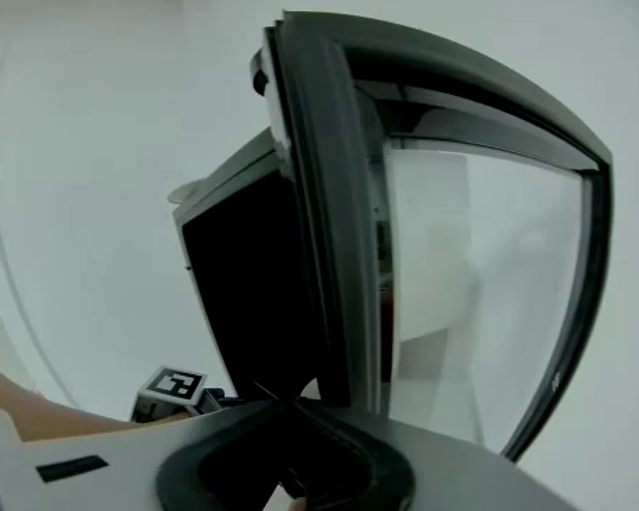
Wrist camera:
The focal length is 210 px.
Tell me how far into the scene the point at <163, 324> sits, measured from the camera.
Answer:
0.705 m
Tell me how far into the scene the point at <201, 189> sits, measured from the camera.
Answer:
0.232 m
Tell me how far into the scene the point at <103, 236> sits, measured from the camera.
Answer:
0.564 m
Tell me how far into the scene the point at <186, 358> sits, measured from the camera.
Answer:
0.757 m
Tell me how far into the scene the point at <184, 246> sits, measured from the camera.
Answer:
0.337 m
Tell me how far into the scene the point at <161, 321> sits, measured from the camera.
Answer:
0.697 m
distance from camera to the point at <145, 130>?
Answer:
0.666 m
Please give distance of the point at <145, 130> from the point at <103, 236>.
Answer:
0.468 m
